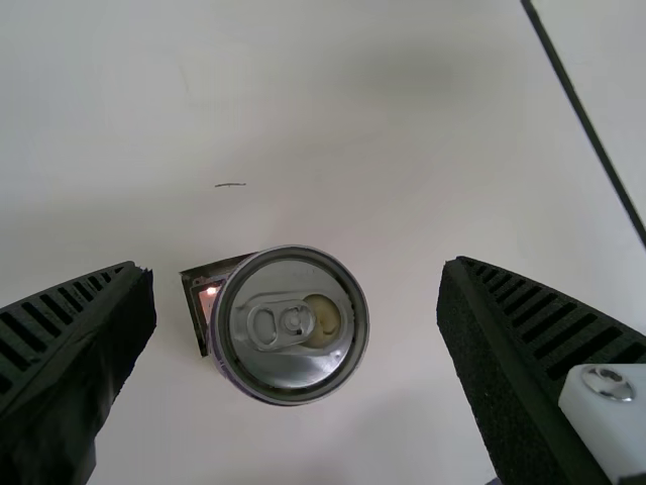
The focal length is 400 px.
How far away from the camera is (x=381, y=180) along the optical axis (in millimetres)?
343

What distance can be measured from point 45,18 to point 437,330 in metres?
0.39

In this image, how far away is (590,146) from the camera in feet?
1.45

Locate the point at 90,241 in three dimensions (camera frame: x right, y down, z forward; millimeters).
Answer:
(-155, 4, 261)

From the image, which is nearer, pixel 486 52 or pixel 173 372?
pixel 173 372

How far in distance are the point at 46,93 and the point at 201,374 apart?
0.739 ft

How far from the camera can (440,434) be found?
0.30m

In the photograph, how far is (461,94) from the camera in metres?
0.40

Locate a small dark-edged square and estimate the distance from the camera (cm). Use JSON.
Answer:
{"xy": [212, 270], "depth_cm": 27.9}

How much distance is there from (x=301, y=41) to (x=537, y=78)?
0.28 m

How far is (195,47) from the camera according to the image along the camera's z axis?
0.32 metres

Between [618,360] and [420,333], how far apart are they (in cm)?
25.3

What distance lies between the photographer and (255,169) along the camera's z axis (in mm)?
310

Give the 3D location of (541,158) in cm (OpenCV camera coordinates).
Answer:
(22.9, -8.2, 41.1)

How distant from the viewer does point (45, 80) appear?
0.915 ft

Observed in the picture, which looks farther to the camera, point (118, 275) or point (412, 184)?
point (412, 184)

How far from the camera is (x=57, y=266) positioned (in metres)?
0.25

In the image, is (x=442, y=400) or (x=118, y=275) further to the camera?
(x=442, y=400)

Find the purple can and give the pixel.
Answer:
(291,325)
